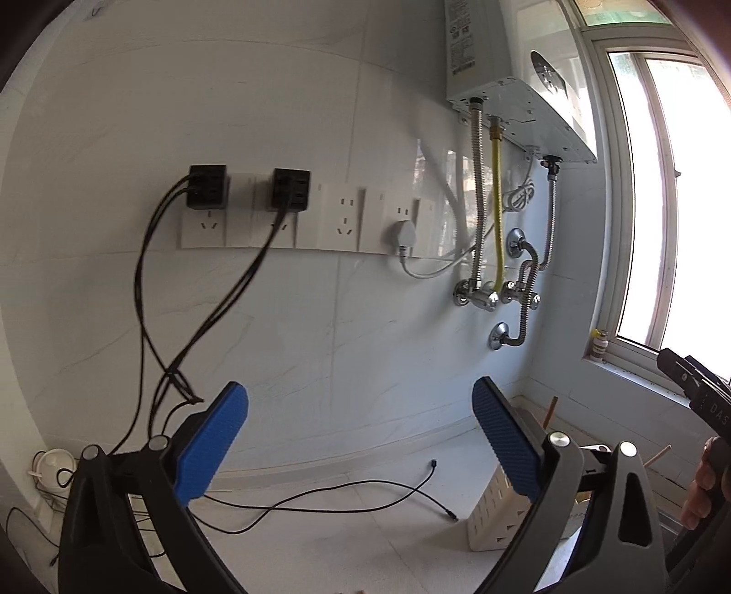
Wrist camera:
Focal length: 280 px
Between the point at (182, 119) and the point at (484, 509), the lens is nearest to the point at (182, 119).
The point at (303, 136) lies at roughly 30 cm from the camera.
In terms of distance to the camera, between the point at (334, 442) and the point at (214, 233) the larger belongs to the point at (334, 442).
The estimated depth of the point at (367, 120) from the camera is 33 cm.
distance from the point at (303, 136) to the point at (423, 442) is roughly 60 cm
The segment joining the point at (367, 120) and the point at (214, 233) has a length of 25 cm.
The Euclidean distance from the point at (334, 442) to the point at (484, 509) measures 28 cm.
